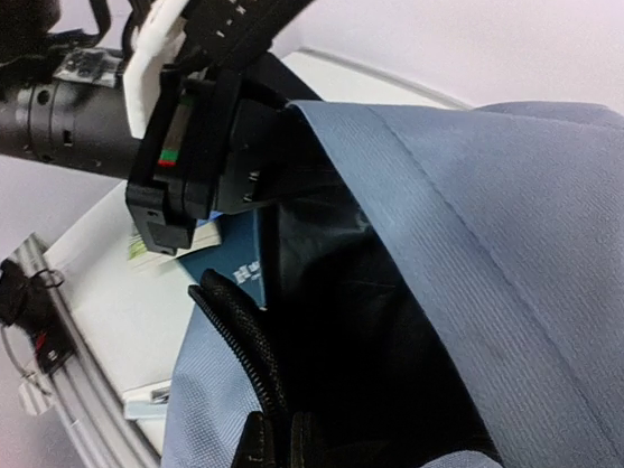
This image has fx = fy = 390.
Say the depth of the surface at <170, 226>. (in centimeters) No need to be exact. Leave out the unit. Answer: 14
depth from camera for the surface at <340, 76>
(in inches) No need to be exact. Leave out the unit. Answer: 30
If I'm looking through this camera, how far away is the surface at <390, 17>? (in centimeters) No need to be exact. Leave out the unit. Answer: 61
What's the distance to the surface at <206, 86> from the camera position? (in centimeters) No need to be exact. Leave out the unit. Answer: 13
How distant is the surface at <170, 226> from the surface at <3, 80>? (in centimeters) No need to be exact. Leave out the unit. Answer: 10
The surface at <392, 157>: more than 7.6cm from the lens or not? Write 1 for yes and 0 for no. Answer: 1
